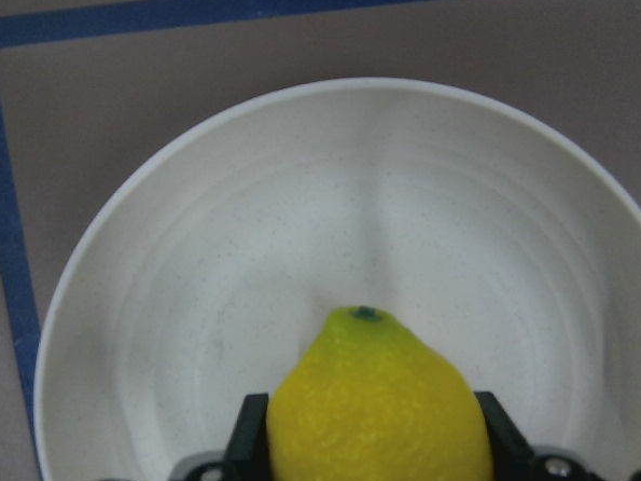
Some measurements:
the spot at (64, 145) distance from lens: 167mm
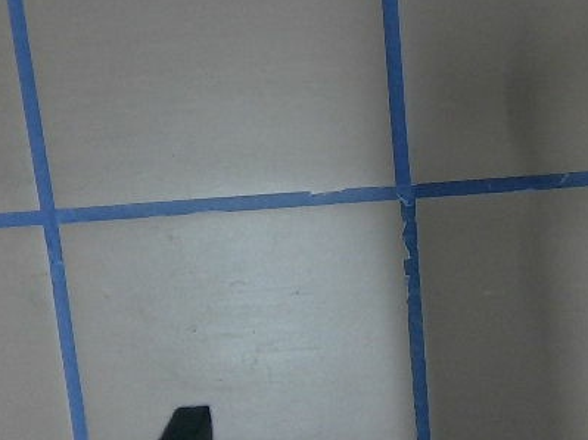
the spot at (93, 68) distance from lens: 455mm
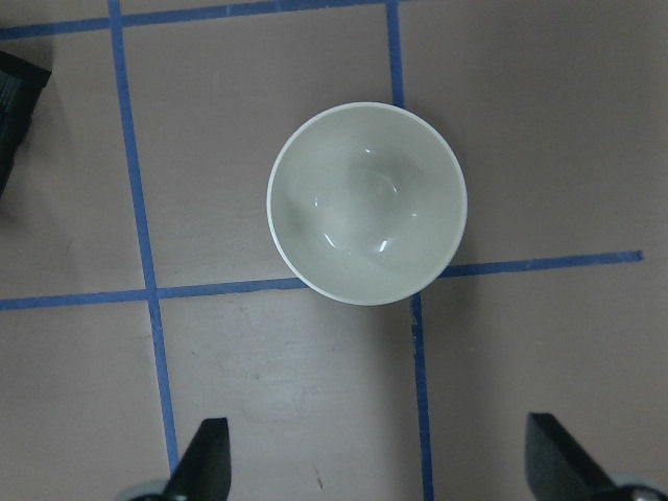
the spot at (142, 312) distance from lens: 449mm
